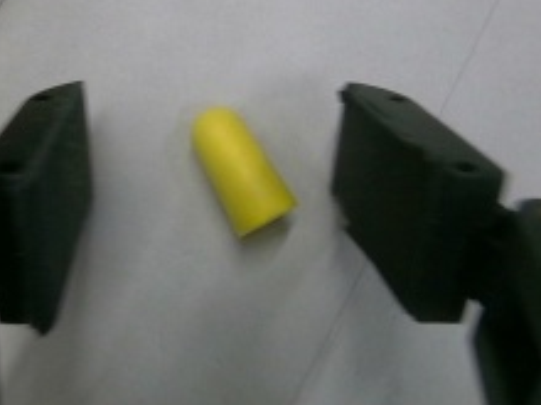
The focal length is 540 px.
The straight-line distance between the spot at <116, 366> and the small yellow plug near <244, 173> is 4.3 cm.
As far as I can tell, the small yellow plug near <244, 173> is 9.7 cm from the camera.
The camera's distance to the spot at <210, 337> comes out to 10.2 cm.
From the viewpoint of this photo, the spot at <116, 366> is 9.8 cm away.
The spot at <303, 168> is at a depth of 11.1 cm.
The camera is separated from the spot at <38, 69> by 10.2 cm.
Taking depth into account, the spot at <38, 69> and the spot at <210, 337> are 6.4 cm apart.
